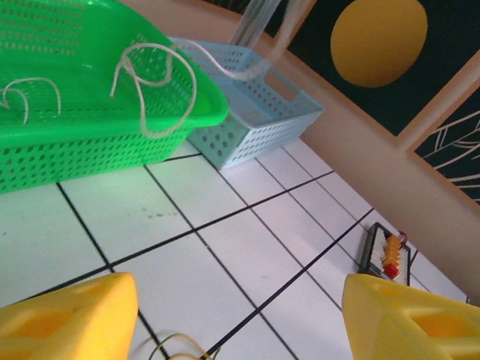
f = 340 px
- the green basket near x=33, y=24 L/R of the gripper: left
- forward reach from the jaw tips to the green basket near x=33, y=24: 35.6 centimeters
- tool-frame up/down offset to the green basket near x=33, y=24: up by 5.0 centimeters
